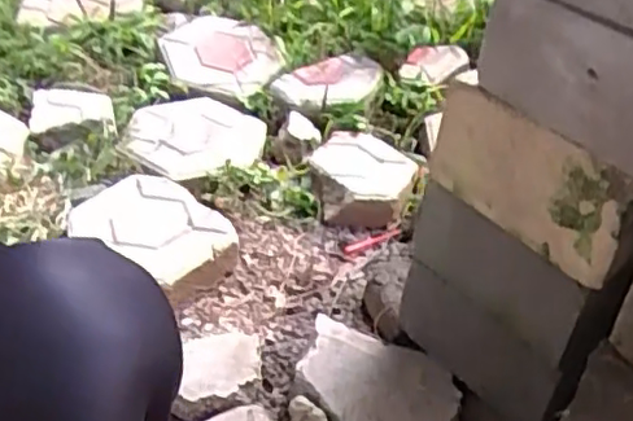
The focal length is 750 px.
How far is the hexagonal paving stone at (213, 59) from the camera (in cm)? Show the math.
Edge pixels: (158, 39), (280, 72)
True size ≈ 20.9 cm
Size in the image = √((280 − 158)² + (72 − 39)²) = 126 px
Distance from the camera = focal length × true size ÷ size in the image = 750 × 20.9 ÷ 126 = 124.4 cm
